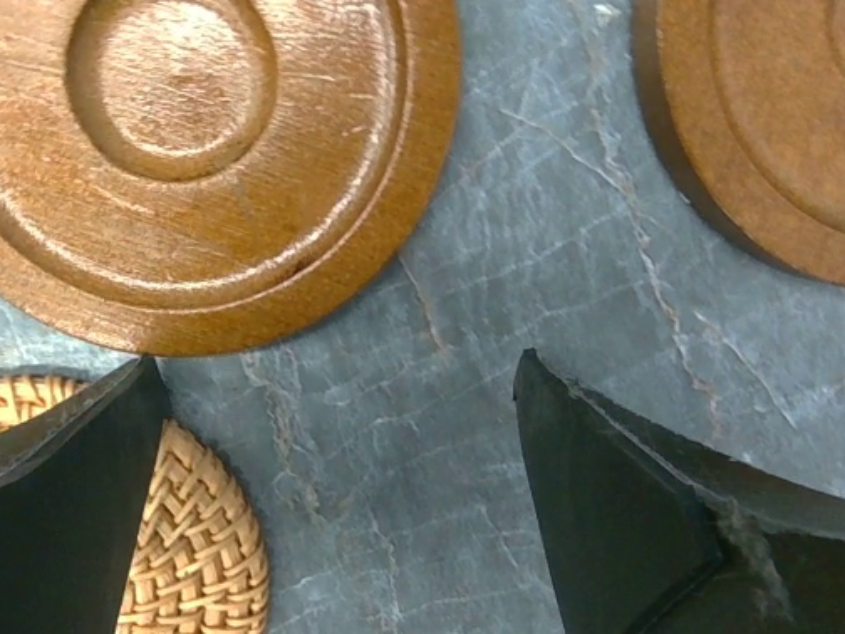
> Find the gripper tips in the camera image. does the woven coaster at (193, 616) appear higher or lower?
lower
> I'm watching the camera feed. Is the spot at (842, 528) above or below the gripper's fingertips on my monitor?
below
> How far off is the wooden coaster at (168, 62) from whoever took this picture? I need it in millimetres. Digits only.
140
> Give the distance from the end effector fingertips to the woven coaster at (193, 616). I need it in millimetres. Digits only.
65
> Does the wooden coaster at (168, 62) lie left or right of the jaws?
left
